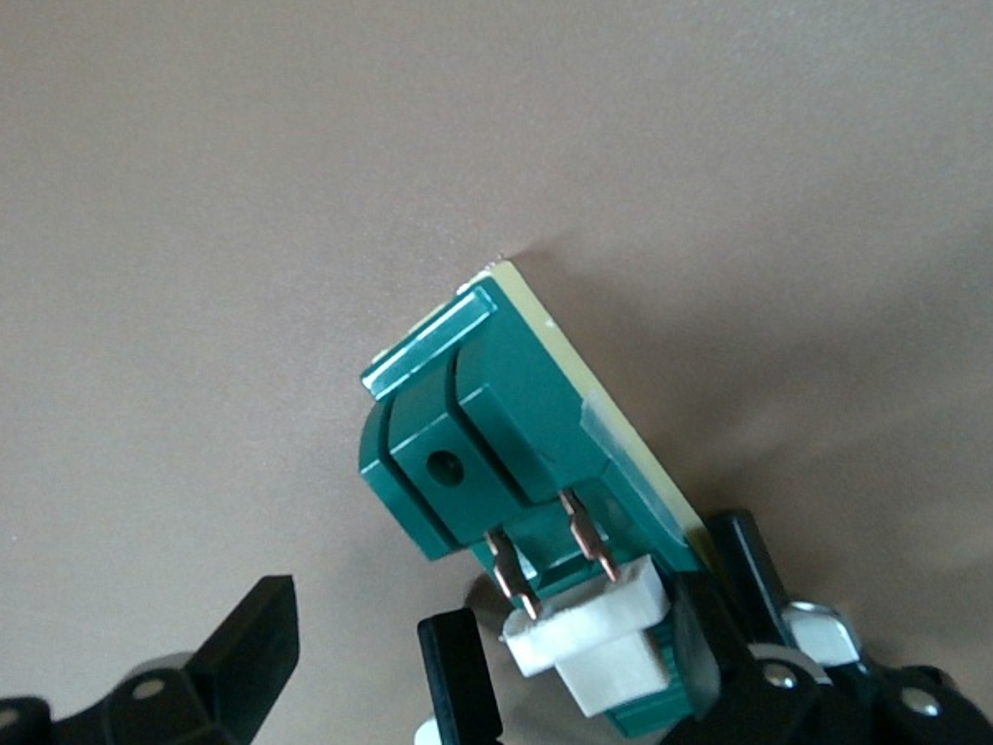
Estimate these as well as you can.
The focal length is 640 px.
Q: lateral offset of the green terminal block near x=495, y=435 from the end effector's fingertips. Reply in plain English. -> 0.4 cm right, more or less.
Tell me the up/down offset of the green terminal block near x=495, y=435 relative to the end effector's line of sight in the wrist image. Reply in plain English. -> 4.6 cm up.
